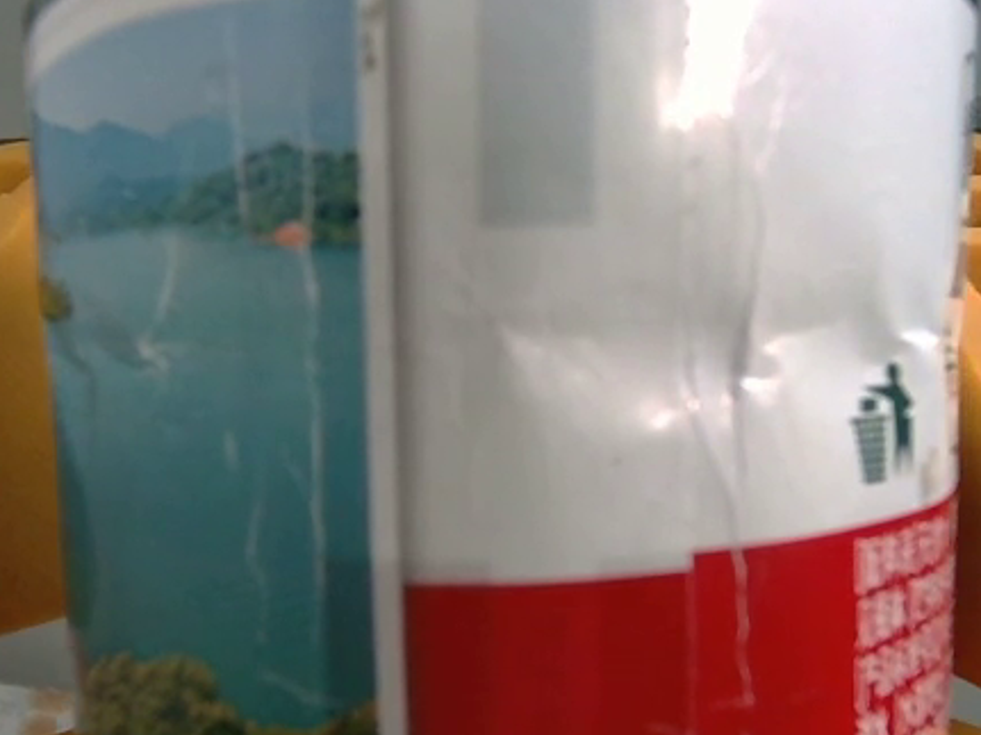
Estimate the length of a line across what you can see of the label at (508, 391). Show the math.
True size: about 5.9 cm
Endpoints: (53, 391), (952, 391)
Apparent size = 952 - 53 = 899 px
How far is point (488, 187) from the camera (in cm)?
4.7
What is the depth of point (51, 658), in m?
0.768
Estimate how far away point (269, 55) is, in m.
0.049
